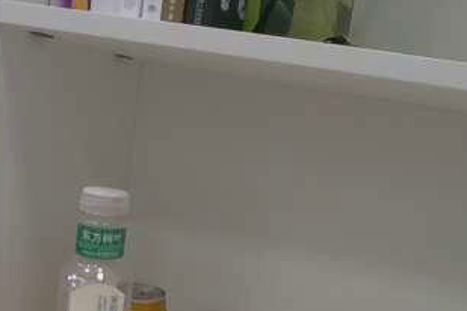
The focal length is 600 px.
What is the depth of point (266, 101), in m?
0.673
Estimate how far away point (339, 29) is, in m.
0.531
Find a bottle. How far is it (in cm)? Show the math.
Position in the image: (92, 284)
Edge pixels: (59, 282), (128, 288)
Span in pixels = sqrt((128 - 59)^2 + (288 - 282)^2) = 69 px
Real span: about 5.7 cm
Distance = focal length * real span / span in pixels = 600 * 5.7 / 69 = 49.6 cm
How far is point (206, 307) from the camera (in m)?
0.725
